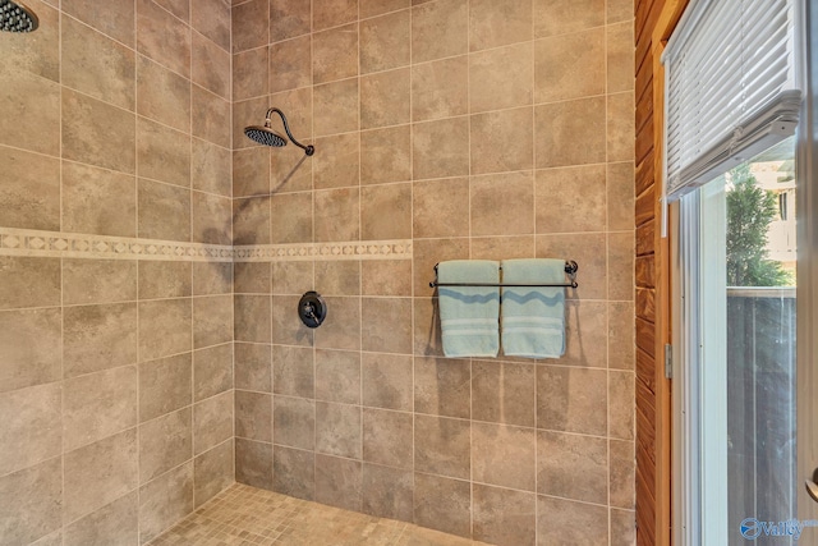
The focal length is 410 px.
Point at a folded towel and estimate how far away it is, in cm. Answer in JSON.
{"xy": [533, 308], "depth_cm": 159.7}
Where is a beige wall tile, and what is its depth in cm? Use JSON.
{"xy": [97, 64], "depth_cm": 157.8}
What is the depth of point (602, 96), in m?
1.600
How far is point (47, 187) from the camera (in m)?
1.444
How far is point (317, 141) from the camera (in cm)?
197.5
